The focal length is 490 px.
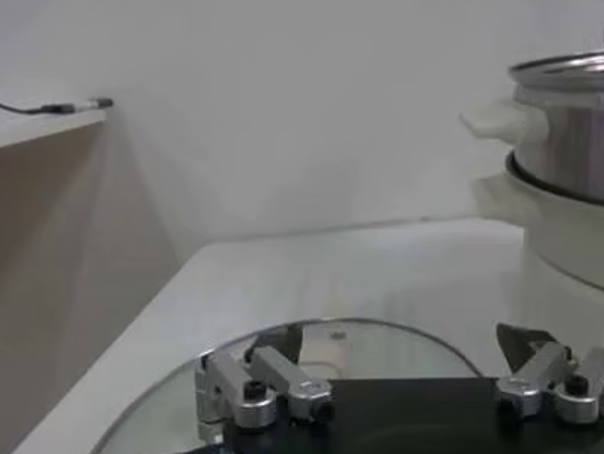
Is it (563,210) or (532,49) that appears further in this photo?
(532,49)

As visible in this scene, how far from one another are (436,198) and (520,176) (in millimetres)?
346

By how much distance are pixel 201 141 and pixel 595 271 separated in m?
0.549

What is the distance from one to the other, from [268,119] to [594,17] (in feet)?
1.451

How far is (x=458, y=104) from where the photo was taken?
24.51 inches

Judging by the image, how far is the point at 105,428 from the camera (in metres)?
0.396

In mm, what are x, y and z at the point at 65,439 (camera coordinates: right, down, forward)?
(-175, 159, 394)

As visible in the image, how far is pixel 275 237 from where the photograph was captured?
0.723 m

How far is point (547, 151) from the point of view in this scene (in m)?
0.290

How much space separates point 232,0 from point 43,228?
1.444ft

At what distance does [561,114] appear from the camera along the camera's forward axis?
10.59 inches

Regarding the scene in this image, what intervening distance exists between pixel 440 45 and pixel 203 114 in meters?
0.332

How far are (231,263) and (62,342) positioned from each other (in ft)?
1.243

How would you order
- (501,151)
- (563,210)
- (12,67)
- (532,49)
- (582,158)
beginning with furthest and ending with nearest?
(12,67) → (501,151) → (532,49) → (563,210) → (582,158)

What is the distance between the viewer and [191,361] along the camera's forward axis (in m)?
0.452

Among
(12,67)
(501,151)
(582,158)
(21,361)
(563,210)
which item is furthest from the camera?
(21,361)

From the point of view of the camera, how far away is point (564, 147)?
27.4cm

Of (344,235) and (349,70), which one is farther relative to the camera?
(344,235)

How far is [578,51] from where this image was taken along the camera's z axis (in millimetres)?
571

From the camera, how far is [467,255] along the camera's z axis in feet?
1.840

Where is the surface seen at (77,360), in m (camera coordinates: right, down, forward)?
(-0.364, 0.218, 0.860)

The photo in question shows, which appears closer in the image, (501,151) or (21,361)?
(501,151)

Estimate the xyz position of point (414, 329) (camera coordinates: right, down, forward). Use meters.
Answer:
(0.101, 0.091, 0.427)
